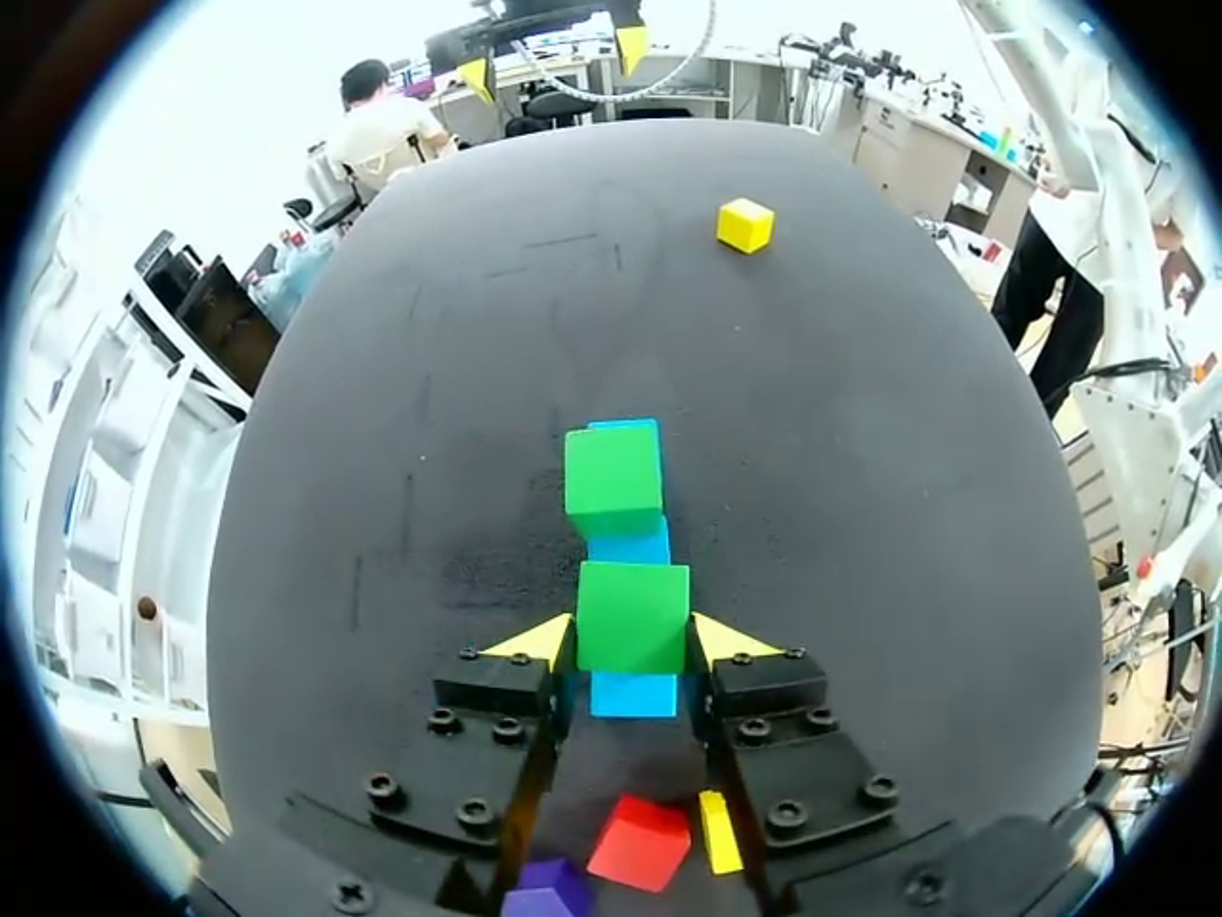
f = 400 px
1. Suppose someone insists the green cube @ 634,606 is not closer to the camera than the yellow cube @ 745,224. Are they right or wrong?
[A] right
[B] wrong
B
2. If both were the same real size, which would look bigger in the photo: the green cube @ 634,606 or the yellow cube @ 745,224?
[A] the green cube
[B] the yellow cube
A
